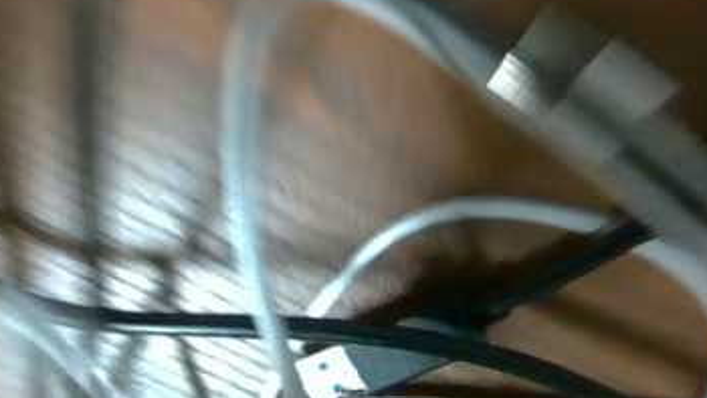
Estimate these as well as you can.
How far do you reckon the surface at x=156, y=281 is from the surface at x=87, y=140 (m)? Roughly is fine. 0.03m
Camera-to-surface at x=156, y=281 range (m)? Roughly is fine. 0.14m
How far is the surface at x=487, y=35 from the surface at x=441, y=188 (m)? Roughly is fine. 0.03m
